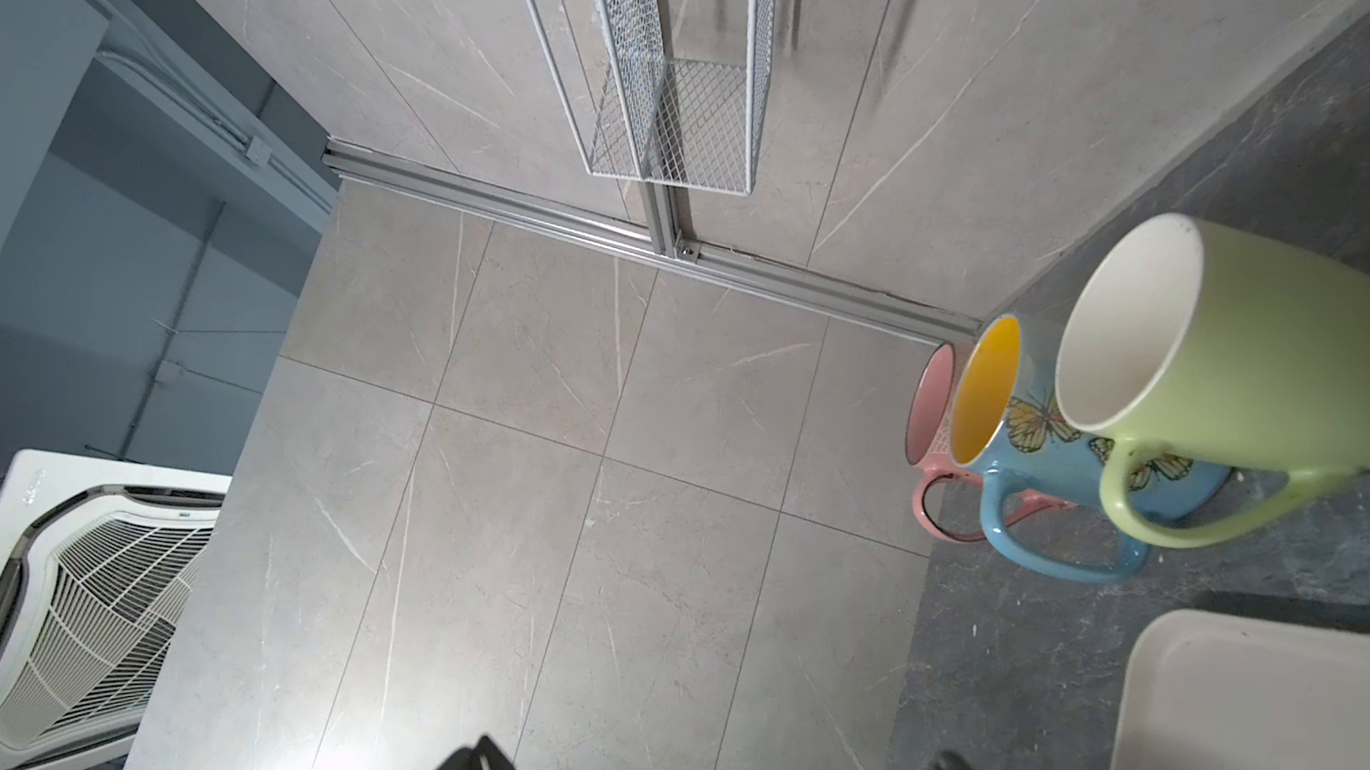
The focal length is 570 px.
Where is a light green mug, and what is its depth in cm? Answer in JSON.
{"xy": [1248, 355], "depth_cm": 19.3}
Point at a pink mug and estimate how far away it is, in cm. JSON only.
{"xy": [928, 456], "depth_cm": 39.1}
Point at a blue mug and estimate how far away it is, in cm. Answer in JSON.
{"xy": [1012, 439], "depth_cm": 29.2}
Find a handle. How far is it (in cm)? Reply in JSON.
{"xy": [1309, 484], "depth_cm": 22.2}
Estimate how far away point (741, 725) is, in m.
0.720
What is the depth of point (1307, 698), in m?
0.219
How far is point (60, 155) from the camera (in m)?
2.089
